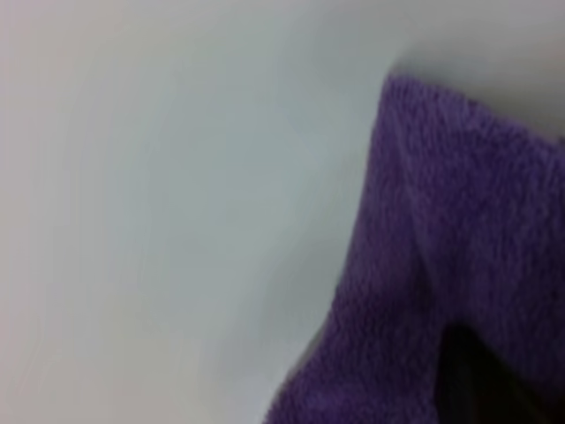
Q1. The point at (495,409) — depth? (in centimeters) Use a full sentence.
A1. Measured from the camera, the point at (495,409) is 8.9 cm away.

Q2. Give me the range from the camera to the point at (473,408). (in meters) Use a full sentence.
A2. The point at (473,408) appears at a camera distance of 0.089 m.

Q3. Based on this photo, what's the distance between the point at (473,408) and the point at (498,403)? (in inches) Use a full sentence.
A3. The real-world distance between the point at (473,408) and the point at (498,403) is approximately 0.2 in.

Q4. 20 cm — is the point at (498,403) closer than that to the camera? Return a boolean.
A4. True

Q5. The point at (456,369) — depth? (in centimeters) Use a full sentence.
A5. From the viewpoint of this photo, the point at (456,369) is 10.4 cm away.

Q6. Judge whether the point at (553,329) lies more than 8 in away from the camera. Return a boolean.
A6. False

